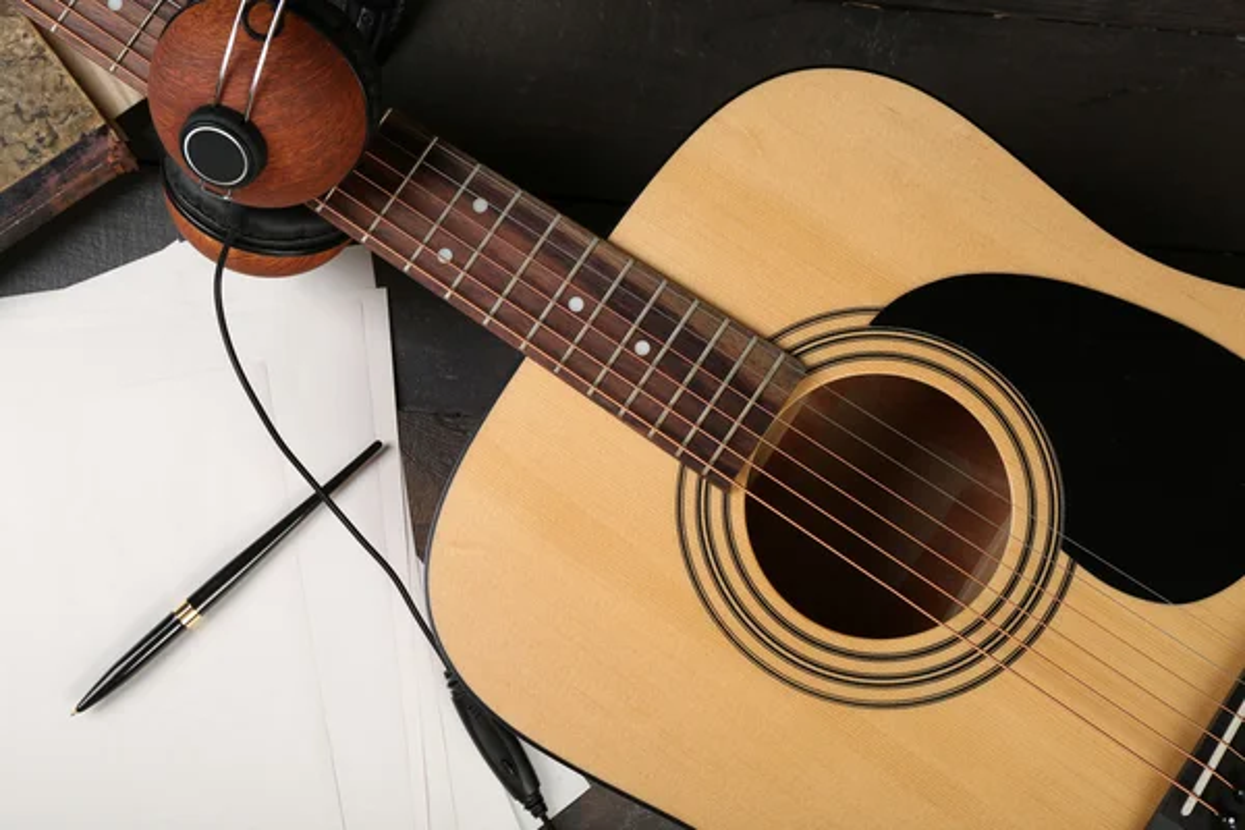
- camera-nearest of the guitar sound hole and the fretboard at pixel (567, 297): fretboard
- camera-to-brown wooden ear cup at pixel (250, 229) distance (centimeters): 59
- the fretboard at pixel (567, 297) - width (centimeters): 5
